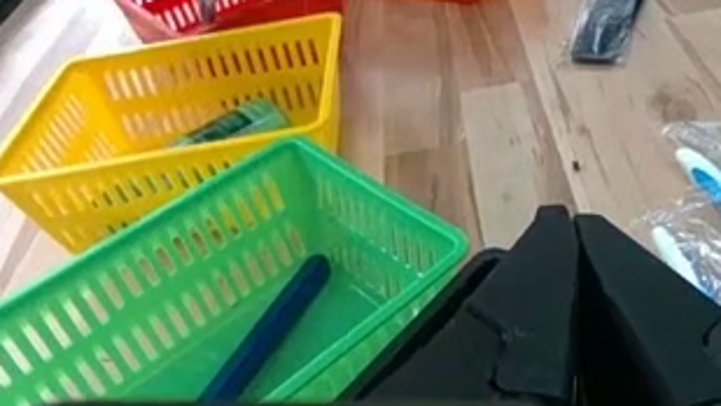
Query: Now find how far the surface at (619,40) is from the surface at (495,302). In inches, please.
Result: 17.3 in.
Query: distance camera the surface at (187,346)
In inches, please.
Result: 14.2 in.
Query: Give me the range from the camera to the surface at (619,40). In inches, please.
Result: 18.5 in.
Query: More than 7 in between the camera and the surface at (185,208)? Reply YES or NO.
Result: YES.
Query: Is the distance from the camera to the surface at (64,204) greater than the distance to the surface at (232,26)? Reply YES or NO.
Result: NO.
